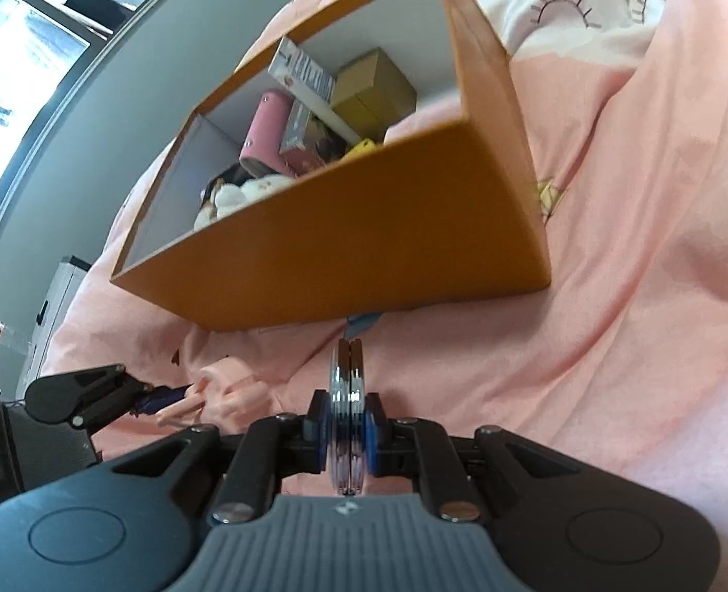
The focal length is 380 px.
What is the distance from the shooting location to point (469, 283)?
182 mm

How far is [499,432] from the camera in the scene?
0.084 m

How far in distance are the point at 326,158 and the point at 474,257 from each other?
0.182 meters

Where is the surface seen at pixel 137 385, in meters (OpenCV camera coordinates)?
(-0.187, 0.073, 0.274)

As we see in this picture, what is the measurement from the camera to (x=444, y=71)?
0.930 feet

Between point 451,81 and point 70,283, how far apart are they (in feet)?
2.685

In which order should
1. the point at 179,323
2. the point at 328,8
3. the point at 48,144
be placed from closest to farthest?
1. the point at 328,8
2. the point at 179,323
3. the point at 48,144

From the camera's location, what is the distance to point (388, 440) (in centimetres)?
9.1

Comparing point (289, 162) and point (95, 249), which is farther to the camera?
point (95, 249)

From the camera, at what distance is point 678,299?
110mm

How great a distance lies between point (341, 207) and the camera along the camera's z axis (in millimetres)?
145

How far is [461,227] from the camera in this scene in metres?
0.145

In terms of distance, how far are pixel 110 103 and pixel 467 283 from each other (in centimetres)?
147.9

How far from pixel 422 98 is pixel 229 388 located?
0.268 meters

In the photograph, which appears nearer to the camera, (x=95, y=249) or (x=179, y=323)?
(x=179, y=323)

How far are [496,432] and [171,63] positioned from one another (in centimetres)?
165.6

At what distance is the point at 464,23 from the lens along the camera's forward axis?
0.149m

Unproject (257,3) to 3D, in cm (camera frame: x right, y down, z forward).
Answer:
(-48.6, -140.2, 138.8)

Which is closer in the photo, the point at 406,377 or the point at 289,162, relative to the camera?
the point at 406,377

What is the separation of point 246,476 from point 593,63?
0.287 metres

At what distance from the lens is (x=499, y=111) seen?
14.5cm

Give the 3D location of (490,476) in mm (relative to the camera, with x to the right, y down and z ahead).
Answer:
(27, 38, 72)

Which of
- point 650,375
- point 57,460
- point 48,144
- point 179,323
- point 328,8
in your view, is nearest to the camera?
point 650,375
